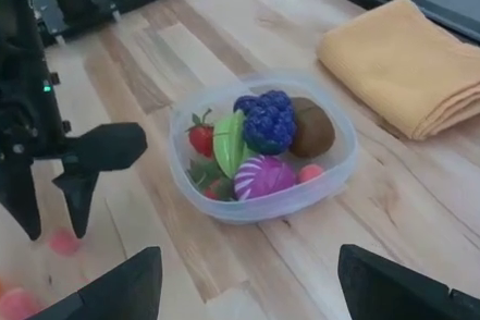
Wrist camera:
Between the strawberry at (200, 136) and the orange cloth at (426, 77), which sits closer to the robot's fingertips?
The strawberry
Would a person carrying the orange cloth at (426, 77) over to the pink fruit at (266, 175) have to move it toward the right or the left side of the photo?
Left
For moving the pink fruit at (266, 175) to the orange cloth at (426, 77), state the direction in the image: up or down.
Up
